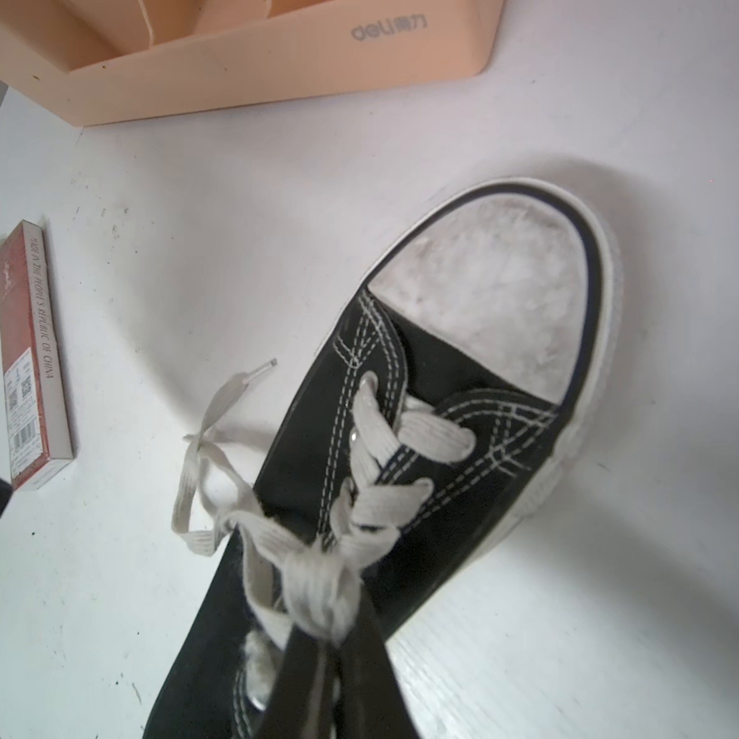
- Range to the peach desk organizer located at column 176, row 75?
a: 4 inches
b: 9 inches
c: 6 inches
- b
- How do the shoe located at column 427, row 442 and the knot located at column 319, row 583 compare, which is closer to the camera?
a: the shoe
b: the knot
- b
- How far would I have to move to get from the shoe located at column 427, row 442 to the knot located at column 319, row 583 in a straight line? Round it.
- 2 inches
